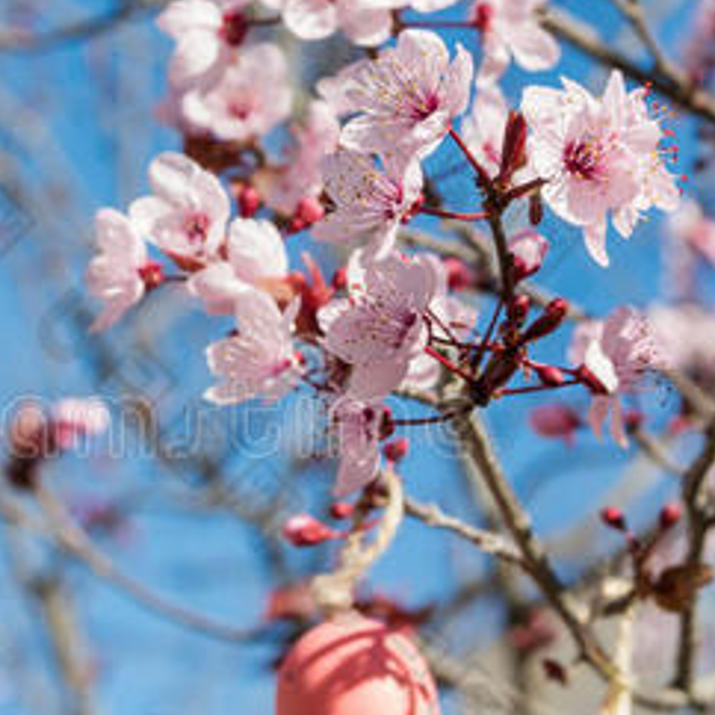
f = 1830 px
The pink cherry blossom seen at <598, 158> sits 29cm from the camera.
